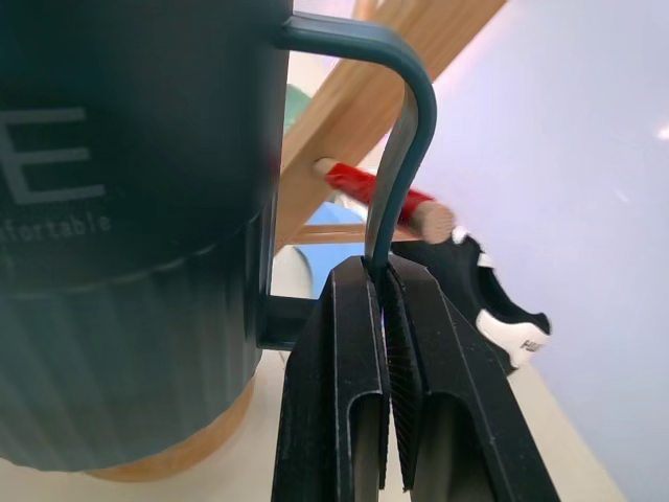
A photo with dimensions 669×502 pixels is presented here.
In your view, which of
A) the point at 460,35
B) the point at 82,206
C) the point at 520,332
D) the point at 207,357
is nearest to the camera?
the point at 82,206

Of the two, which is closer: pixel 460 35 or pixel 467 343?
pixel 467 343

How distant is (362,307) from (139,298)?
0.125 ft

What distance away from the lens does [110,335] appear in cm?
7.1

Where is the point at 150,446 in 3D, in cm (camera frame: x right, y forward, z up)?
(-4.3, 9.9, -4.7)

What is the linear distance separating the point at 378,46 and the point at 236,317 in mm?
58

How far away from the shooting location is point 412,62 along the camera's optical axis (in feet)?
0.224

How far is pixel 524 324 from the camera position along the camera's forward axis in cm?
35.4

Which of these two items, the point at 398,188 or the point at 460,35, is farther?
the point at 460,35

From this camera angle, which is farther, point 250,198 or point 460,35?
point 460,35

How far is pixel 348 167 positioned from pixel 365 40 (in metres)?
0.067

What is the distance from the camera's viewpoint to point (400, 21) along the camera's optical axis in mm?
127

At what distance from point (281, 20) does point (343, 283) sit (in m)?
0.046

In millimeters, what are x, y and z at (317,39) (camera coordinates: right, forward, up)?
(-2, 65, 34)

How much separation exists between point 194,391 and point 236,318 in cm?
2.2

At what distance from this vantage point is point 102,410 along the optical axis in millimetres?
83

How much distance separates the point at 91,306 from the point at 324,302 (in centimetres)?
3.9

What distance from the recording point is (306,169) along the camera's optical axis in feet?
0.504

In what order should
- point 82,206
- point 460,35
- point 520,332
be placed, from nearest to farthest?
point 82,206
point 460,35
point 520,332

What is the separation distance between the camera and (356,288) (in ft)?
0.251

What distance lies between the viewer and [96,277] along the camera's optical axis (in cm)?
6.5

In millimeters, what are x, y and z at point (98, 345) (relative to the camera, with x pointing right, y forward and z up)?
(-40, 72, -17)

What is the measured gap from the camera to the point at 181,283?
0.073 metres
